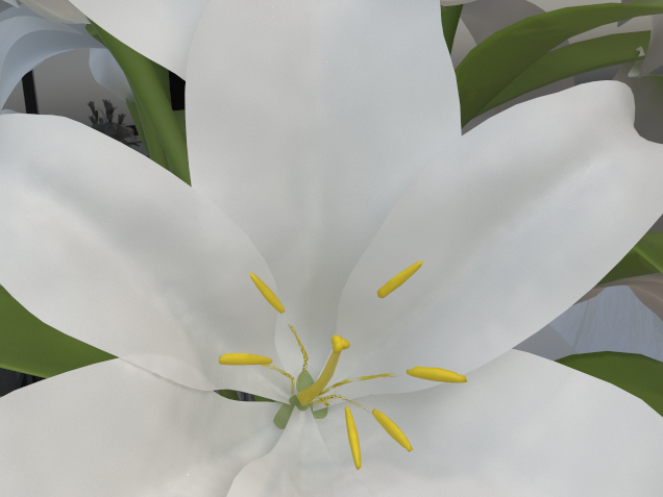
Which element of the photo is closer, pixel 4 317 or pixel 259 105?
pixel 259 105

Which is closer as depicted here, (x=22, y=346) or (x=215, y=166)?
(x=215, y=166)

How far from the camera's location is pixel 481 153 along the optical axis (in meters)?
0.22

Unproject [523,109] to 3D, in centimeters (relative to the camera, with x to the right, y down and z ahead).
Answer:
(5, -3, 22)

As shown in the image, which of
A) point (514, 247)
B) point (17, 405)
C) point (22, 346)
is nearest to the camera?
point (17, 405)

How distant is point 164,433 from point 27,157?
7cm

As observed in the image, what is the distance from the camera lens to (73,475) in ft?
0.68

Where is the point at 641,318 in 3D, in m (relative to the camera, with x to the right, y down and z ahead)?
(0.77, 0.17, 2.37)

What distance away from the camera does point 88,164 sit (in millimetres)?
214

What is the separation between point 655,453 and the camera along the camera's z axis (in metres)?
0.22

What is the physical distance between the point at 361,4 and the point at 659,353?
2.22 meters

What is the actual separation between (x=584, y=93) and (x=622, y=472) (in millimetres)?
90

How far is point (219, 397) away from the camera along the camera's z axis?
10.2 inches

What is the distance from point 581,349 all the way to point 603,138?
7.60 feet

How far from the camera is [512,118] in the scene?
0.22m

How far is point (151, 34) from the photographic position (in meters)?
0.26

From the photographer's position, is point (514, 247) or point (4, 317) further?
point (4, 317)

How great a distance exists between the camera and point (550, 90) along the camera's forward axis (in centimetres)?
44

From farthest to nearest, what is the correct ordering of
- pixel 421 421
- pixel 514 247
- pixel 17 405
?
pixel 421 421 → pixel 514 247 → pixel 17 405

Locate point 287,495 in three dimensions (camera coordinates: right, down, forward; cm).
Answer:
(-1, 6, 24)

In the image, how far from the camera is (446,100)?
0.77 ft

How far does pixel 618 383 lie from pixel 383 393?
0.51 ft
